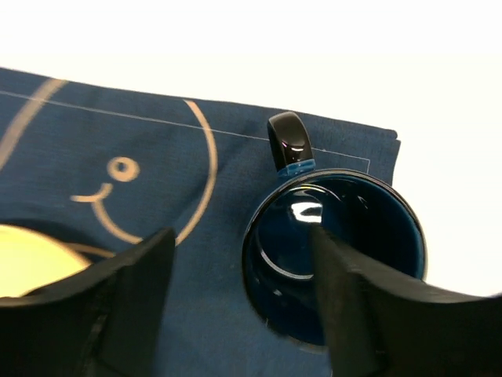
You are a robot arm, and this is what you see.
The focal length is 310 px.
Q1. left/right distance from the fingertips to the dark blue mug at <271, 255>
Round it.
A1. right 2 cm

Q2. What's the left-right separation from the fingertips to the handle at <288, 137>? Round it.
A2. right 2 cm

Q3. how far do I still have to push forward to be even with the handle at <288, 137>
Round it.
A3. approx. 4 cm

